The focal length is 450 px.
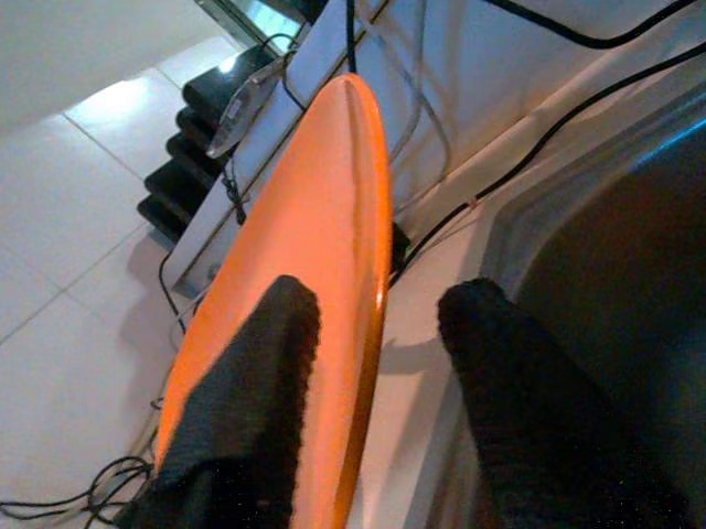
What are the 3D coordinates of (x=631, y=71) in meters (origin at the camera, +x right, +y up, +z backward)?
(0.212, 0.146, -0.333)

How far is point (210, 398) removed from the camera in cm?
6.7

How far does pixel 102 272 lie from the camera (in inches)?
30.11

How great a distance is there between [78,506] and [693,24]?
864mm

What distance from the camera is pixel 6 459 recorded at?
60.5 centimetres

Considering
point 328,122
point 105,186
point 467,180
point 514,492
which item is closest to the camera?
point 514,492

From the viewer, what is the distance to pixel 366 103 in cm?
12.6

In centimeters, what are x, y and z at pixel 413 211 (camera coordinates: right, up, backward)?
(6.9, 5.9, -50.6)

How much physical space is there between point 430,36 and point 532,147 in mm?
136

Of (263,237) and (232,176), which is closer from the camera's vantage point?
(263,237)

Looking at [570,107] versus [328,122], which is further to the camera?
[570,107]

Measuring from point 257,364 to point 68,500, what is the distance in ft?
2.434

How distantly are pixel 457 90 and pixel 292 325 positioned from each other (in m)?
0.373

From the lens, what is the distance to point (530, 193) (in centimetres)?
37.0

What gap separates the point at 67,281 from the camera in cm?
73.2

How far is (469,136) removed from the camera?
42.9cm

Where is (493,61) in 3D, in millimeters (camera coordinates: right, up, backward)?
(119, 171, -372)

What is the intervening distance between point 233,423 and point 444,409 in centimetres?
23.0

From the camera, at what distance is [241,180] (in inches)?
22.09

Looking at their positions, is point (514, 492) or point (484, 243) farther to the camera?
point (484, 243)

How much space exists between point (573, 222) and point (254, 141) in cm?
35.9

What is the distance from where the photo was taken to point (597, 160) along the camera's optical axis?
0.322 meters

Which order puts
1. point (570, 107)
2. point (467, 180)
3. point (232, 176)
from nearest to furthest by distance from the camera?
point (570, 107) < point (467, 180) < point (232, 176)
